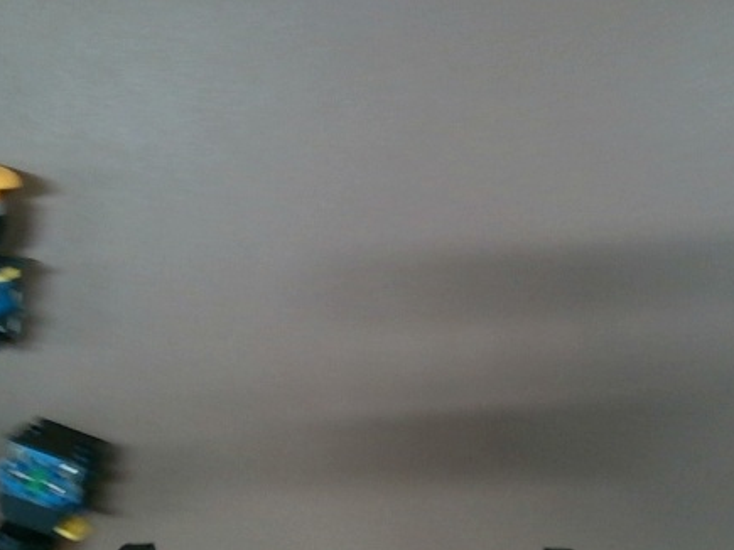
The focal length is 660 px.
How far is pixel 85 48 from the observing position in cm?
28.6

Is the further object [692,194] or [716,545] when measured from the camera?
[716,545]

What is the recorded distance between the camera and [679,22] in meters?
0.275

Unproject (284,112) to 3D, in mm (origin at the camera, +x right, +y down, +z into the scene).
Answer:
(-35, -69, 287)

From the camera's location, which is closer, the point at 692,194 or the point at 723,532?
the point at 692,194

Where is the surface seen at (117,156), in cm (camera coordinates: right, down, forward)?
(-10.8, -5.1, 29.2)

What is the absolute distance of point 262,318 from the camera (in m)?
0.300

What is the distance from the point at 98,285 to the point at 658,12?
0.270 m

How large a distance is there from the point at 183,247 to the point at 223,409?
0.077m

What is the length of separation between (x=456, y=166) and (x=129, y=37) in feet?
0.484

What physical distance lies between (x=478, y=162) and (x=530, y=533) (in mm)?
180

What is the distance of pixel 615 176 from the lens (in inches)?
11.19

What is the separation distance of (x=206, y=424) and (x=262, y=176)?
0.119 metres

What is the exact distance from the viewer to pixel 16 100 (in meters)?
0.290

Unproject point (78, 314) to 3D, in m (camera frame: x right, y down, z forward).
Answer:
(-0.131, 0.018, 0.303)

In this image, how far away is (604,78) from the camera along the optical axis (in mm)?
279

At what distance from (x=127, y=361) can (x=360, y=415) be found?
0.111 m

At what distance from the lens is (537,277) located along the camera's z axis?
0.292 m

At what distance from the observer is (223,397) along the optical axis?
30.6cm

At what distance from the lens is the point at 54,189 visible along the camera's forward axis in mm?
295

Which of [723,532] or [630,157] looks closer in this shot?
[630,157]
